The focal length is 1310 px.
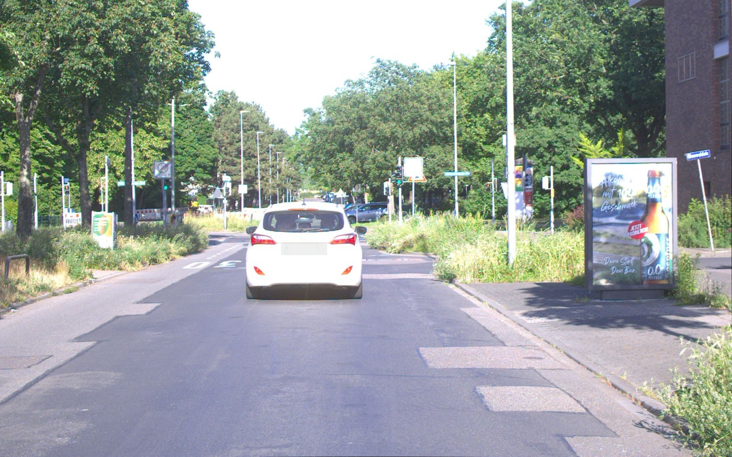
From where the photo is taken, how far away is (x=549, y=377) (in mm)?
11452

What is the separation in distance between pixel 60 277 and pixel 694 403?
1747 centimetres

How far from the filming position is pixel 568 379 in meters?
11.6

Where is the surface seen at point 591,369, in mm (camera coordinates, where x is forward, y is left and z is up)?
(12157, -2123, -1350)

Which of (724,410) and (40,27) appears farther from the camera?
(40,27)

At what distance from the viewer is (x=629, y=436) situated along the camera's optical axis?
8759 mm

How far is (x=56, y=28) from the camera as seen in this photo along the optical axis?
31.4 meters

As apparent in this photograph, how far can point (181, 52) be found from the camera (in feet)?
111

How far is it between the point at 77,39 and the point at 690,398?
28189 millimetres

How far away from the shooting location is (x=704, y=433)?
26.6 ft

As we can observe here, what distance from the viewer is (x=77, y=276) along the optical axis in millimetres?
24532

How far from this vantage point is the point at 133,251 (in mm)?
31300

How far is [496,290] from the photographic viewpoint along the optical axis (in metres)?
21.4

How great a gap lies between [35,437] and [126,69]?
26.1 m

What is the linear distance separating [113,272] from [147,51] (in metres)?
7.70

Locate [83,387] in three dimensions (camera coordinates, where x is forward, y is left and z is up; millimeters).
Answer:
(10864, 2330, -1349)

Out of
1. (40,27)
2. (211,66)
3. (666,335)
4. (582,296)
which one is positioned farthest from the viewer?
(211,66)

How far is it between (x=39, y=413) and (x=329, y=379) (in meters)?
2.64

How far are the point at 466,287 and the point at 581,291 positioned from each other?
9.78 feet

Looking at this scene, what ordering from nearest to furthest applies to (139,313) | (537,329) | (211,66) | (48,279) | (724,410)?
1. (724,410)
2. (537,329)
3. (139,313)
4. (48,279)
5. (211,66)

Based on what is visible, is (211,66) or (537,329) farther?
(211,66)

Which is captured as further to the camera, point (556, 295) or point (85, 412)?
point (556, 295)

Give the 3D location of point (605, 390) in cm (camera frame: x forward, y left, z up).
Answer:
(1100, -204, -139)
